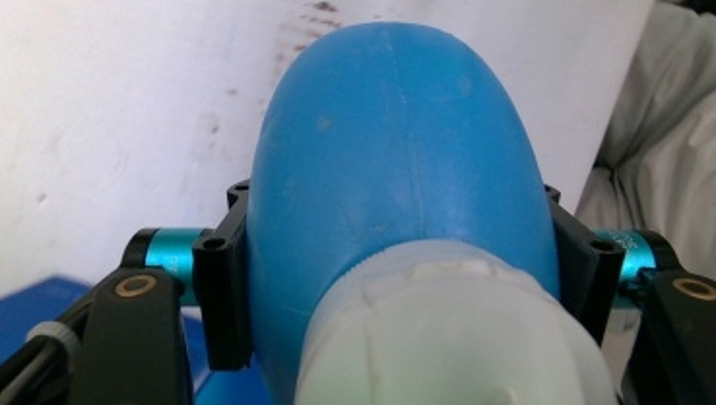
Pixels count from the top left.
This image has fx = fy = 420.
Is the camera closer to the cap @ (455, 353) than to the spot at pixel (441, 101)? Answer: Yes.
Check whether the distance from the camera to the spot at pixel (715, 340) exceeds 4in. Answer: No.
How far does the spot at pixel (703, 22) lie from the point of view of this shot in inches? Roughly is fine. Answer: 17
What's the distance from my viewpoint to the spot at pixel (369, 378) in inches? Roughly is fine. Answer: 2
distance camera the spot at pixel (148, 70)
(in inches) Roughly is fine. Answer: 12
i need the depth for the spot at pixel (695, 249)
(in inches) Roughly is fine. Answer: 17
I'm checking: the spot at pixel (41, 363) further than 1.6in from the camera? Answer: Yes.
